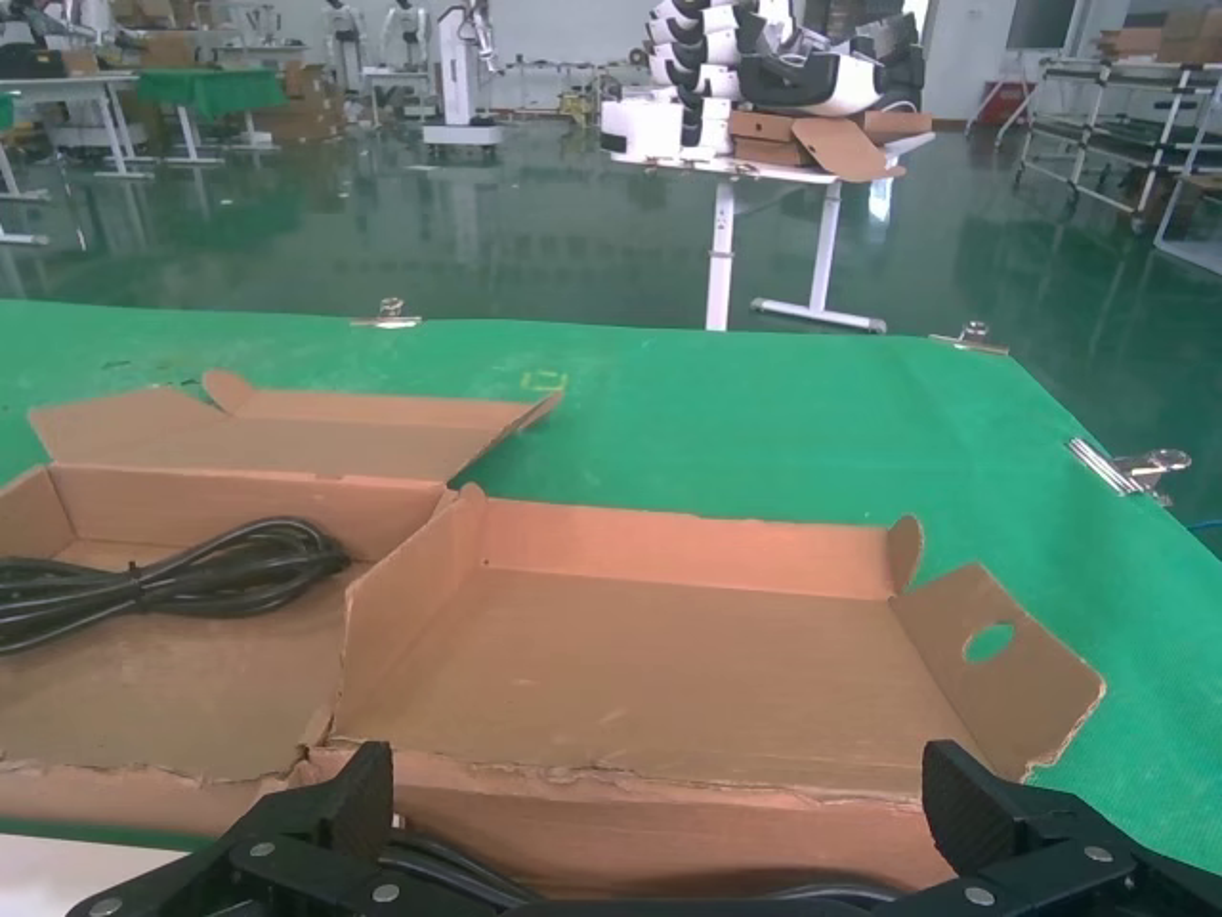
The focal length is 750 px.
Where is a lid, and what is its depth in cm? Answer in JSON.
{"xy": [329, 434], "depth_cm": 54.2}
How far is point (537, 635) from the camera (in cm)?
34.8
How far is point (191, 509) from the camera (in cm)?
42.4
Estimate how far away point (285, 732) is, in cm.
32.2
